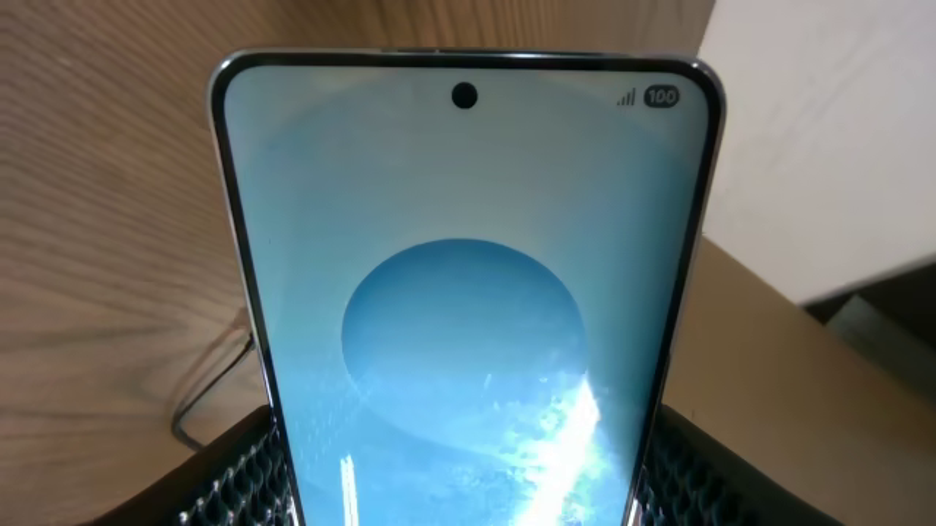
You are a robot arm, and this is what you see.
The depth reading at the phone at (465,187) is 7 centimeters.
